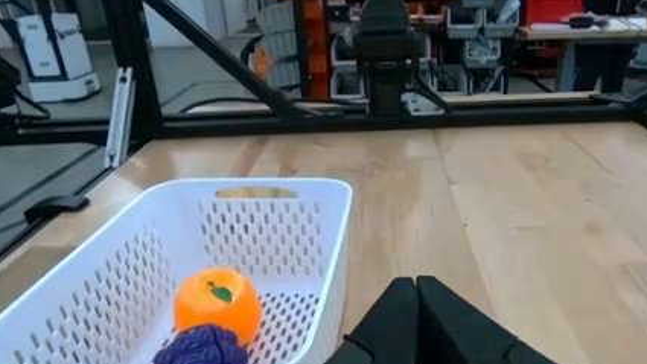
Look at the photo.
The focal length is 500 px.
Order the white basket at (104,316) and the surface at (28,22) by distance to the camera: which is closest? If it isn't there, say "n/a".
white basket at (104,316)
please estimate depth for the bare wooden table at (591,239)
[mm] Leave out the unit. If it isn't there, say "n/a".
399
What's the as-the-crow-flies distance from the surface at (105,127) to the surface at (393,52), in mm? Leave out the unit.
444
